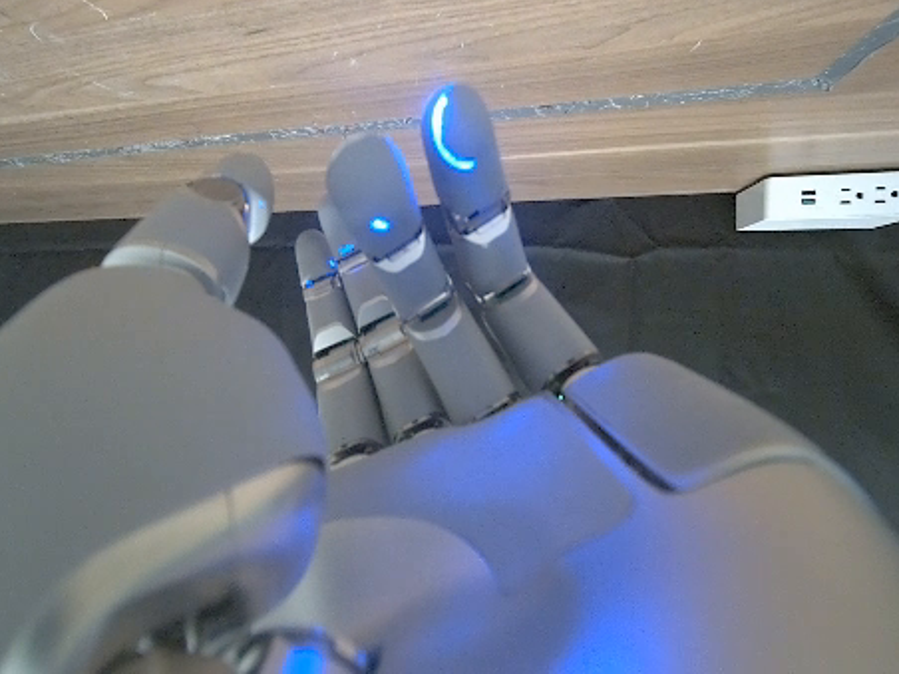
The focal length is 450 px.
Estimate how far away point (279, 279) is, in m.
0.687
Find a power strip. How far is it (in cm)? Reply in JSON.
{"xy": [856, 199], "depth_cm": 46.9}
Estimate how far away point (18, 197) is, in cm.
64.7
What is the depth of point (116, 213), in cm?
73.2
